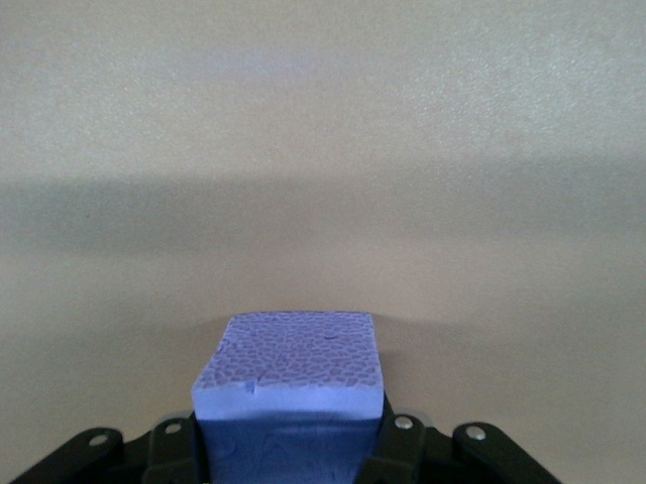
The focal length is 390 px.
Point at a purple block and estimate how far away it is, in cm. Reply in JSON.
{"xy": [288, 393], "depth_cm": 11.4}
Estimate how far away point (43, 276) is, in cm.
16.9
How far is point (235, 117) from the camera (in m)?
0.151
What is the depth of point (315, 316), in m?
0.165
